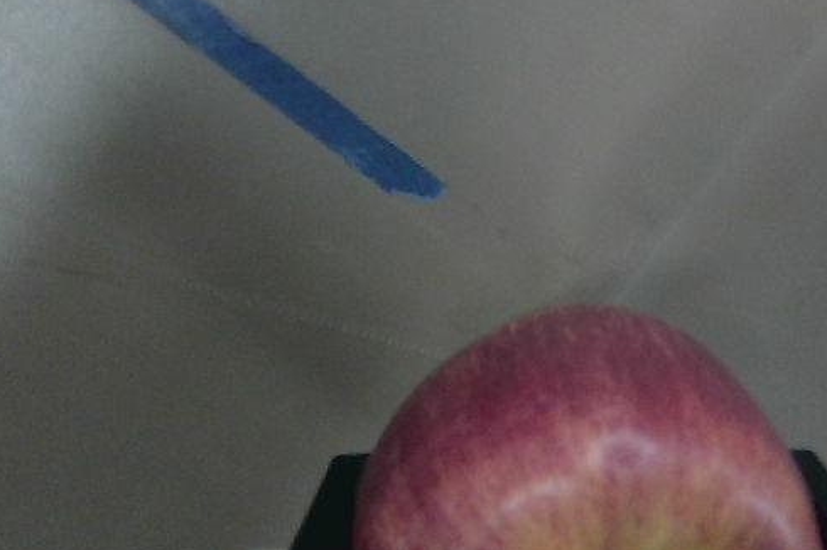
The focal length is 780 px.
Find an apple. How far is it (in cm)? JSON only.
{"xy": [581, 458], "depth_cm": 12.0}
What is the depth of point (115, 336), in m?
0.182
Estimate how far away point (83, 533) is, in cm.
18.6
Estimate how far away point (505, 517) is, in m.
0.118
